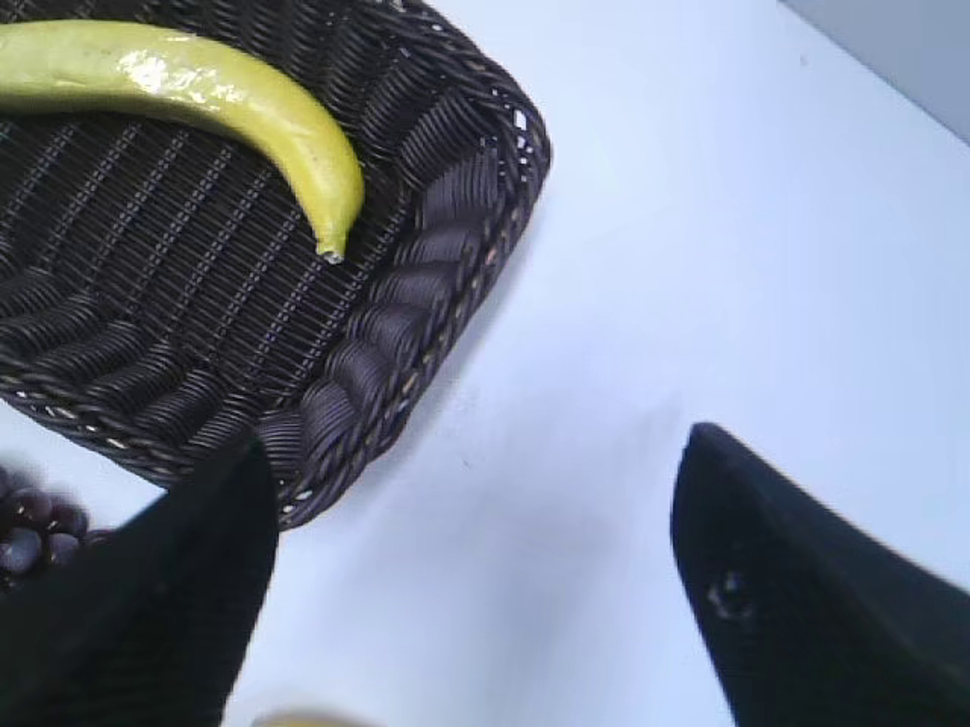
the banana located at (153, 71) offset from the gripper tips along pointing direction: 0.247 m
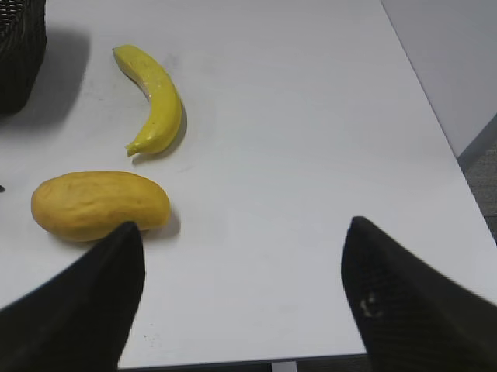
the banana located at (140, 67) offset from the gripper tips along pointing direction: 0.360 m
